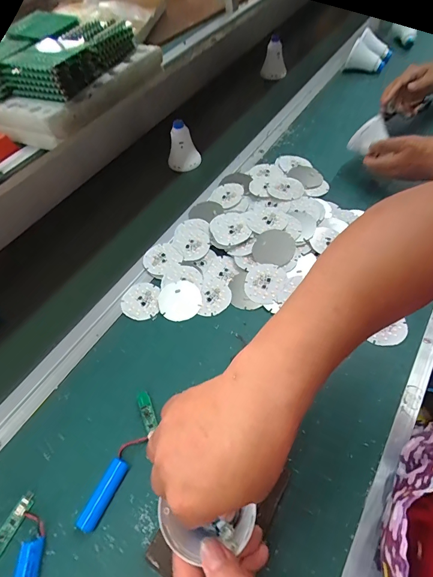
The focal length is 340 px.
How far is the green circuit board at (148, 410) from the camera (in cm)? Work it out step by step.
Opposite edges: (141, 392), (152, 431)
True size ≈ 4.7 cm
Size in pixels = √((152 - 141)² + (431 - 392)²) = 41 px
Distance from the camera = focal length × true size / size in pixels = 340 × 4.7 / 41 = 39.0 cm
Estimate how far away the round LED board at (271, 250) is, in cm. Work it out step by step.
Opposite edges: (251, 249), (295, 249)
True size ≈ 6.5 cm
Size in pixels = 295 - 251 = 44 px
Distance from the camera = focal length × true size / size in pixels = 340 × 6.5 / 44 = 50.2 cm
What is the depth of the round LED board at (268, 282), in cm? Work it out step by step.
Opposite edges: (244, 284), (286, 284)
True size ≈ 6.0 cm
Size in pixels = 286 - 244 = 42 px
Distance from the camera = focal length × true size / size in pixels = 340 × 6.0 / 42 = 48.6 cm
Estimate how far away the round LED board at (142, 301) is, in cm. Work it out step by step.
Opposite edges: (120, 303), (158, 303)
True size ≈ 5.5 cm
Size in pixels = 158 - 120 = 38 px
Distance from the camera = focal length × true size / size in pixels = 340 × 5.5 / 38 = 49.2 cm
